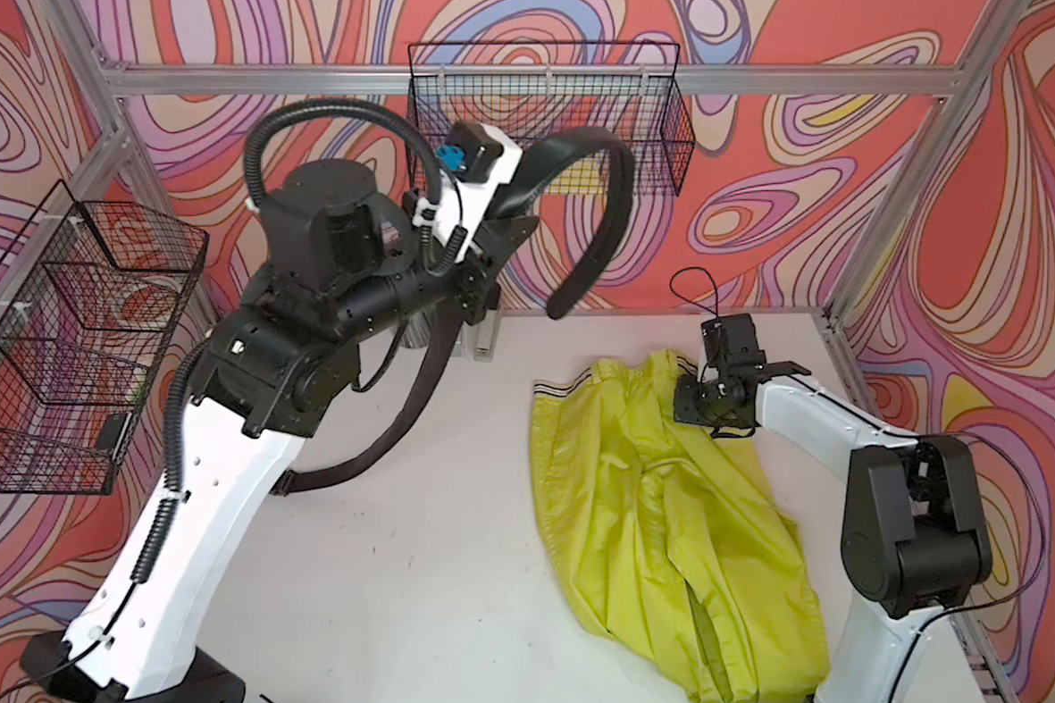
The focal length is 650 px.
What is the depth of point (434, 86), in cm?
89.7
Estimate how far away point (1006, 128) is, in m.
0.86
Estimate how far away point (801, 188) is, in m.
1.08
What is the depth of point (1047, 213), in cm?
79.3
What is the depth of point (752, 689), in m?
0.76
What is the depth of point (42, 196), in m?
0.77
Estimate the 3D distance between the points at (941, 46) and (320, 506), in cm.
109.1
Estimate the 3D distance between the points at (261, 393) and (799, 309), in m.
1.16
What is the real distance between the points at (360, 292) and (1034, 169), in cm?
86.6
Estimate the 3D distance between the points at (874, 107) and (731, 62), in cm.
24.2
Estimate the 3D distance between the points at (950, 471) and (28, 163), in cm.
102.1
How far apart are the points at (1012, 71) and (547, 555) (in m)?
0.89
